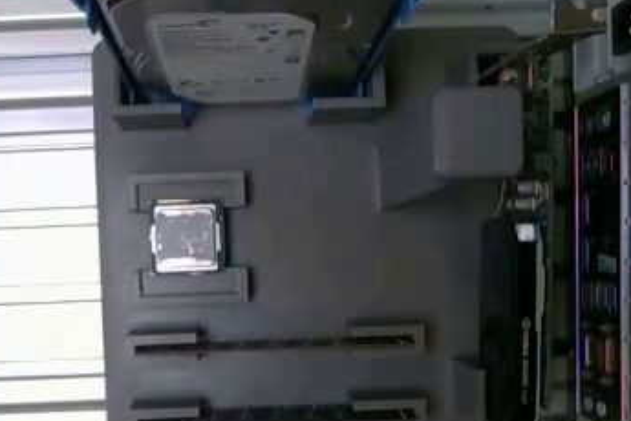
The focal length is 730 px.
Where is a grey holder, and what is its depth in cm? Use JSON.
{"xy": [295, 240], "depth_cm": 36.6}
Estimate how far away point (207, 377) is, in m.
0.37
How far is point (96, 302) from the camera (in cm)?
37.4
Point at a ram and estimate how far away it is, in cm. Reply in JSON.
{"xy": [277, 339], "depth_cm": 36.8}
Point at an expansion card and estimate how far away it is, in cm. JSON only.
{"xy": [514, 324], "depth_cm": 30.2}
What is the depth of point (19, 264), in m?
0.37
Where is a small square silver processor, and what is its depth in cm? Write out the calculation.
Location: (187, 237)
Endpoints: (150, 237), (220, 237)
Apparent span = 220 - 150 = 70 px
Physical span ≈ 3.4 cm
Depth = focal length · physical span / apparent span = 730 · 3.4 / 70 = 35.5 cm
